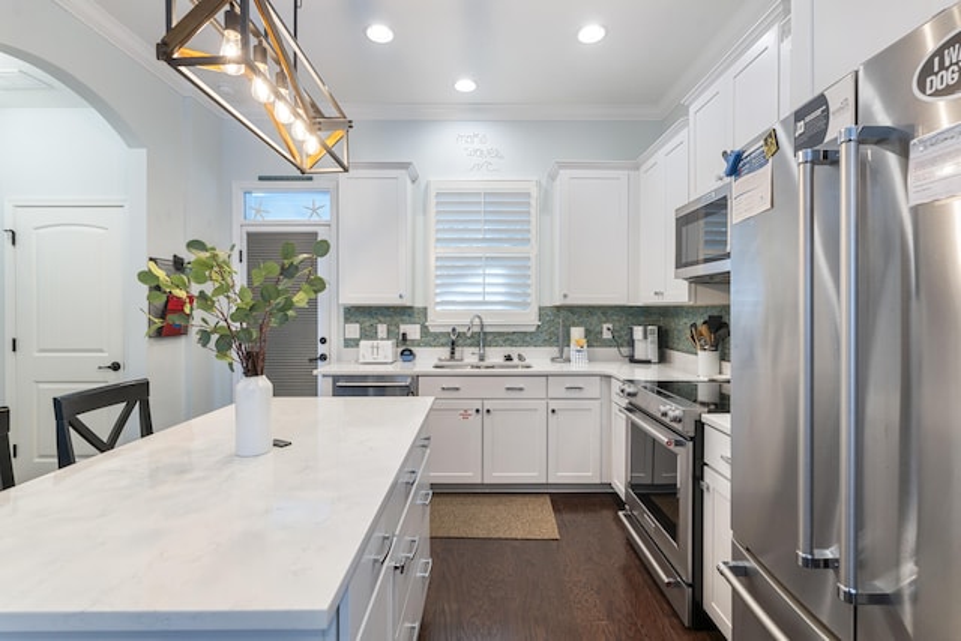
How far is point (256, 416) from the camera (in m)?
1.334
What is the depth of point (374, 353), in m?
3.631
